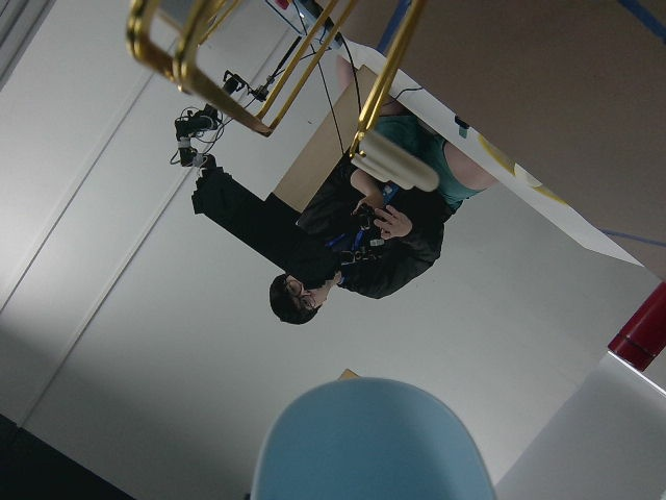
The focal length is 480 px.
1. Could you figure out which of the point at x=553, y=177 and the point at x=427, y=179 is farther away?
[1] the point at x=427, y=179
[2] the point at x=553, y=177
2
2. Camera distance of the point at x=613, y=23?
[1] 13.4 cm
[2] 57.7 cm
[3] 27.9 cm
3
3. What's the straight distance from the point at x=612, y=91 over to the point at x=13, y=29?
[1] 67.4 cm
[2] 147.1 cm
1
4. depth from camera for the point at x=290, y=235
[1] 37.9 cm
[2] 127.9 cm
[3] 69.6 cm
2
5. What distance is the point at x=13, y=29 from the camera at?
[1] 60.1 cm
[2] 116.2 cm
1
